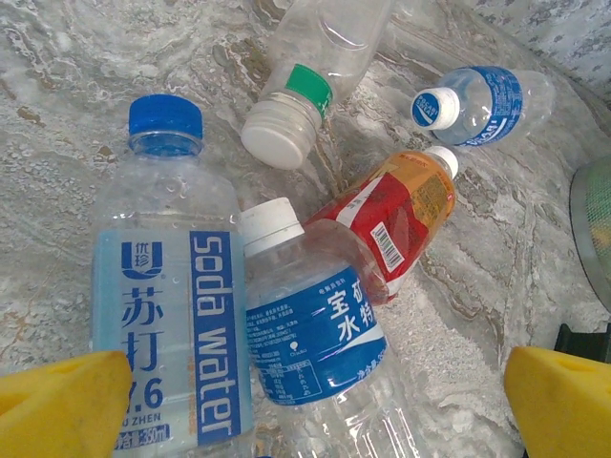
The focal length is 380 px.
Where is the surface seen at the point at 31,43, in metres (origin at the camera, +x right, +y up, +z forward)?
(-0.134, 0.089, 0.178)

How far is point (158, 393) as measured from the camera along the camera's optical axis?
0.402 feet

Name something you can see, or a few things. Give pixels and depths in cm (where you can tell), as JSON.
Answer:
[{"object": "green neck band", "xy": [309, 86]}, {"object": "soda water bottle", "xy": [172, 315]}, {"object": "white-capped bottle", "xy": [315, 334], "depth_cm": 15.5}]

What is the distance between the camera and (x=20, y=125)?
0.17 meters

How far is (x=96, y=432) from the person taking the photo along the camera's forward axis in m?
0.08

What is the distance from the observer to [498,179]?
37.3cm

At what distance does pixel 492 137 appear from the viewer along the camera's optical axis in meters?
0.30

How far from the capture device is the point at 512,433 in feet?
0.97

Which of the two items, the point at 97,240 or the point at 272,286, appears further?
the point at 272,286

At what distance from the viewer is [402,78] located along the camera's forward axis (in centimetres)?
32.6

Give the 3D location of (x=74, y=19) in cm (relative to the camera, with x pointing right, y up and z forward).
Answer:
(-12.1, 10.8, 19.1)

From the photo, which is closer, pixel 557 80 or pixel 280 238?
pixel 280 238

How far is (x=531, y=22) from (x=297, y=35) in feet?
1.42

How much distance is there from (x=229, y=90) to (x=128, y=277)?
146mm

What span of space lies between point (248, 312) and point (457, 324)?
196 millimetres

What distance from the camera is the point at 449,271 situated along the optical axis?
301 mm

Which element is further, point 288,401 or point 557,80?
point 557,80

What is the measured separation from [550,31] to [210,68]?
0.50m
